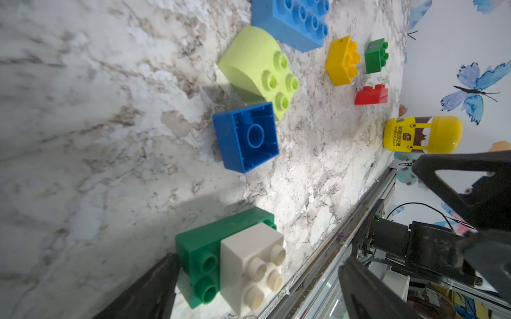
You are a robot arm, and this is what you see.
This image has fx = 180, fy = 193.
With pixel rows counted downward from the top edge, which has the smaller row number, the blue brick at [245, 130] or the small green brick at [376, 57]?
the small green brick

Passing an item from the spot of the small green brick at [376, 57] to the spot of the blue brick at [245, 130], which image direction does it move: right or left?
left

Suppose one were moved onto the camera's line of sight to the other, both keeping their distances. Which of the small green brick at [376, 57] or the blue brick at [245, 130] would do the blocking?
the blue brick

Which way do you tap the small green brick at [376, 57], right or left in this view, to close the gap between it and the blue brick at [245, 130]?
left

In 'the blue brick at [245, 130] is ___ the camera than the small green brick at [376, 57]', which phrase, farther from or closer to, would make the sentence right?
closer to

